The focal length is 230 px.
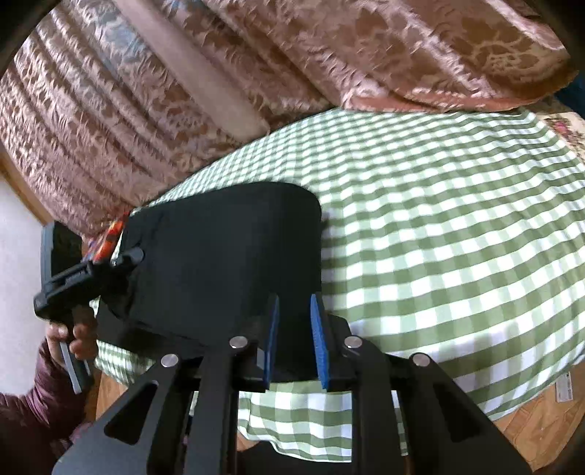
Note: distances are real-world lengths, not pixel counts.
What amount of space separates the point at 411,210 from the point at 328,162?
0.557 ft

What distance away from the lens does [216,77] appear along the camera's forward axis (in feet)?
1.218

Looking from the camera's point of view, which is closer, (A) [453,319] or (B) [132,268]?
(A) [453,319]

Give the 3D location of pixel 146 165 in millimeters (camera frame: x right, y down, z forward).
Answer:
(-461, -251, 573)

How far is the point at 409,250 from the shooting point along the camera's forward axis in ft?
0.620

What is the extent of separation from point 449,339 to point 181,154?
2.307ft

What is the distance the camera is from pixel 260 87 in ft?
1.352

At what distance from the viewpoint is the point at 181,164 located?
595 millimetres

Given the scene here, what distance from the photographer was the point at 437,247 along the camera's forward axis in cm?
17.6

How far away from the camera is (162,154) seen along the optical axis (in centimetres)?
54.5

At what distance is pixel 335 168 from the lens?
319 millimetres

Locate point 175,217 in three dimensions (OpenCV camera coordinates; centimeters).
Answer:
(-13.2, -3.1, 22.9)

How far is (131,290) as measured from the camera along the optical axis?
19.3cm

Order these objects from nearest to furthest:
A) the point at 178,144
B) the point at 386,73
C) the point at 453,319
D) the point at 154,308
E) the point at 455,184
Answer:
the point at 453,319
the point at 154,308
the point at 455,184
the point at 386,73
the point at 178,144

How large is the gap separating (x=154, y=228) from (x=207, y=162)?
0.451 meters

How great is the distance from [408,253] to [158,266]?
0.244 metres

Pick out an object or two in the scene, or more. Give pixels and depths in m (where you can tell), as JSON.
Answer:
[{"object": "black pants", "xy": [223, 256], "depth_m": 0.183}, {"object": "green-and-white checked cloth", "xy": [439, 238], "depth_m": 0.181}, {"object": "wooden floor", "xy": [541, 420]}]
